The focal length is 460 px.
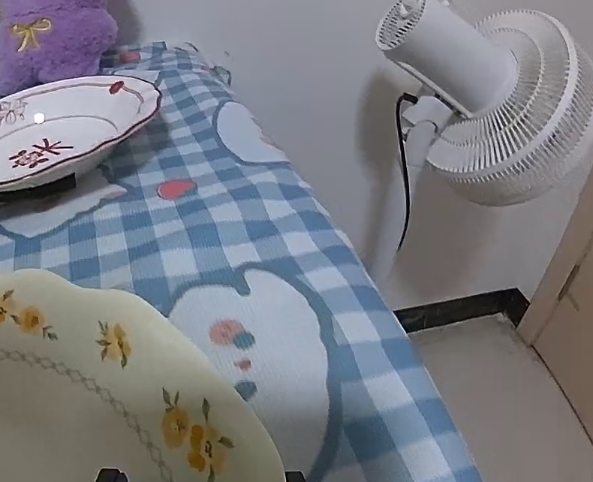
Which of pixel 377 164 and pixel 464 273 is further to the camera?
pixel 464 273

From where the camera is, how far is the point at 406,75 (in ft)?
2.298

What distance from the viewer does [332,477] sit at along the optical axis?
5.11 inches

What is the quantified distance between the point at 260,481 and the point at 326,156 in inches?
26.91

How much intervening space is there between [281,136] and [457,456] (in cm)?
60.6

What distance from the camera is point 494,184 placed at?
50.9 centimetres

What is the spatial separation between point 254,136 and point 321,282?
146 mm

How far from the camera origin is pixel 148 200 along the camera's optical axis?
245mm

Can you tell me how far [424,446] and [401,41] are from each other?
0.453m

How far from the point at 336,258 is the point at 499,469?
0.929 m

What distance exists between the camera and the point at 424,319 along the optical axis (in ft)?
3.781

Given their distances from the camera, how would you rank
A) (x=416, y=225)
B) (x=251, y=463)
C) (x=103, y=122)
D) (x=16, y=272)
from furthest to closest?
(x=416, y=225) → (x=103, y=122) → (x=16, y=272) → (x=251, y=463)

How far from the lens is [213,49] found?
1.892 ft

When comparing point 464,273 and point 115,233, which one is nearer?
point 115,233

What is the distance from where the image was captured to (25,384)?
0.418 ft

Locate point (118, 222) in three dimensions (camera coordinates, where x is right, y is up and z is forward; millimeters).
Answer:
(-91, 12, 228)

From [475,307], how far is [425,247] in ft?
1.102

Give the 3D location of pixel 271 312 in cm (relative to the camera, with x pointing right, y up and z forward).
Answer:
(-1.0, -2.9, 18.3)

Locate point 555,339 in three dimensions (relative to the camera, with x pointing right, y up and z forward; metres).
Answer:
(0.704, -0.207, 1.088)

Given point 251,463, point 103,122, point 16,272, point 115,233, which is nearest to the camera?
point 251,463

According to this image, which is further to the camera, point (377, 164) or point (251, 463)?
point (377, 164)

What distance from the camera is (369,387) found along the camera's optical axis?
6.25 inches

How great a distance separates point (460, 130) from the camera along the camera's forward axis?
1.815 feet
